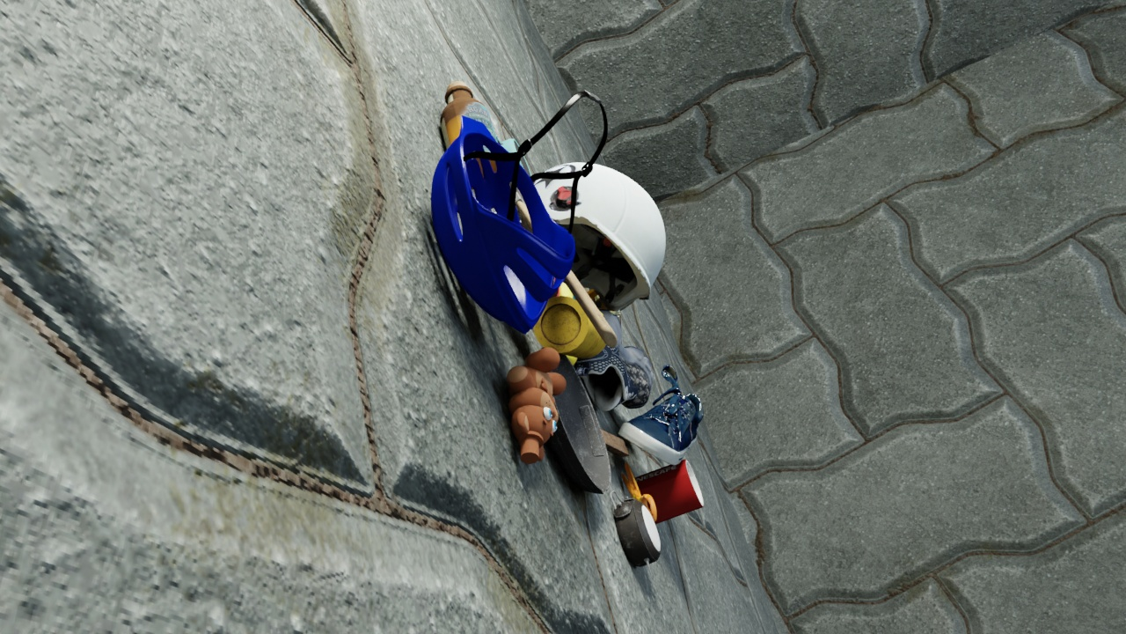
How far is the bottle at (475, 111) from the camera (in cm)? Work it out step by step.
Edge pixels: (451, 82), (450, 144)
Real span parallel to the image plane: about 8.2 cm
Span in pixels = sqrt((451 - 450)^2 + (144 - 82)^2) = 62 px
Focal length: about 810 px
Depth = focal length * real span / span in pixels = 810 * 8.2 / 62 = 107.1 cm
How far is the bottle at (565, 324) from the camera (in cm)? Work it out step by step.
Edge pixels: (551, 298), (590, 358)
Real span parallel to the image plane: about 9.3 cm
Span in pixels = sqrt((590 - 551)^2 + (358 - 298)^2) = 72 px
Depth = focal length * real span / span in pixels = 810 * 9.3 / 72 = 104.6 cm
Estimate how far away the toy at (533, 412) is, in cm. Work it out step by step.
Edge pixels: (533, 352), (541, 460)
Real span parallel to the image plane: about 11.6 cm
Span in pixels = sqrt((541 - 533)^2 + (460 - 352)^2) = 108 px
Depth = focal length * real span / span in pixels = 810 * 11.6 / 108 = 87.0 cm
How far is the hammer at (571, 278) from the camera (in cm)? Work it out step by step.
Edge pixels: (515, 201), (615, 345)
Real span parallel to the image plane: about 21.1 cm
Span in pixels = sqrt((615 - 515)^2 + (345 - 201)^2) = 175 px
Depth = focal length * real span / span in pixels = 810 * 21.1 / 175 = 97.7 cm
